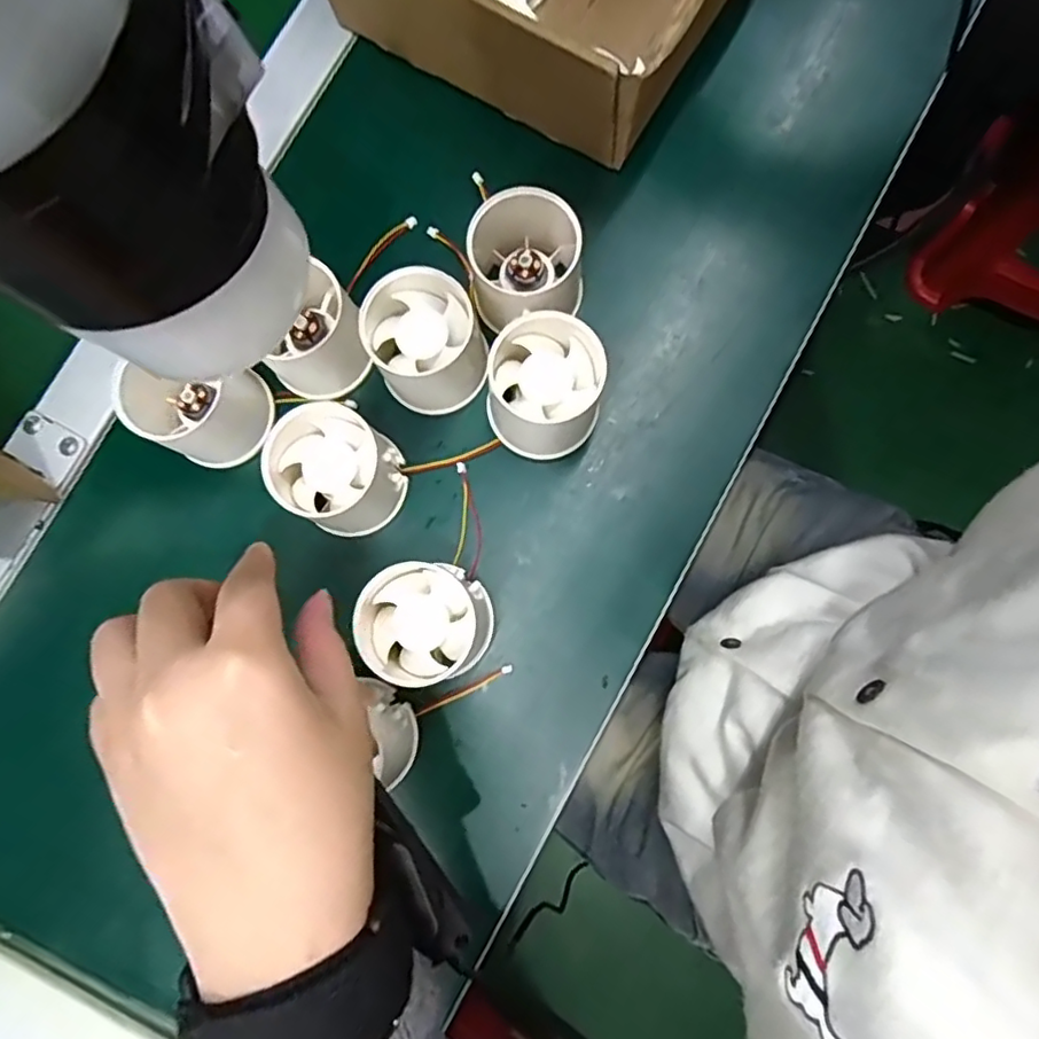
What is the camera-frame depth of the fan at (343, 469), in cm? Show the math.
Edges: (262, 480), (409, 480)
Real size across the line of sight ≈ 7.0 cm
Size in the image = 409 - 262 = 147 px
Focal length ≈ 680 px
Depth = focal length * real size / size in the image = 680 * 7.0 / 147 = 32.4 cm
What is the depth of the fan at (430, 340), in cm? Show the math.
Edges: (424, 266), (424, 415)
Real size across the line of sight ≈ 7.2 cm
Size in the image = 415 - 266 = 149 px
Depth = focal length * real size / size in the image = 680 * 7.2 / 149 = 32.9 cm
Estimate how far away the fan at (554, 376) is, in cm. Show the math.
Edges: (546, 310), (546, 461)
Real size across the line of sight ≈ 7.2 cm
Size in the image = 461 - 310 = 151 px
Depth = focal length * real size / size in the image = 680 * 7.2 / 151 = 32.4 cm
